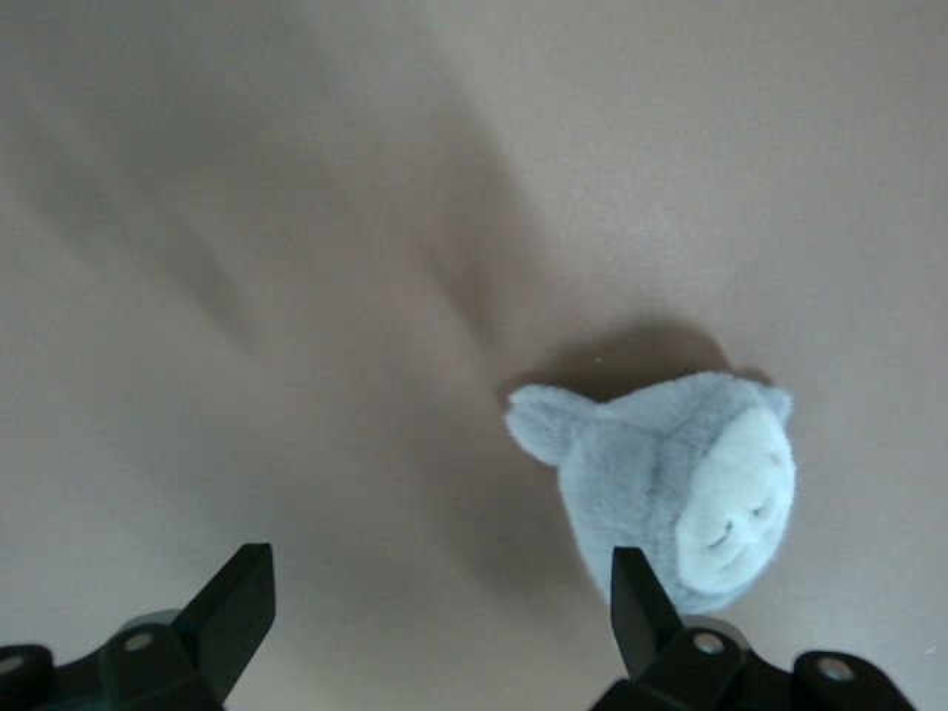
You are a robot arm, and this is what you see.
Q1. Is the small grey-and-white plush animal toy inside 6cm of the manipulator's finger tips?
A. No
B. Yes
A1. A

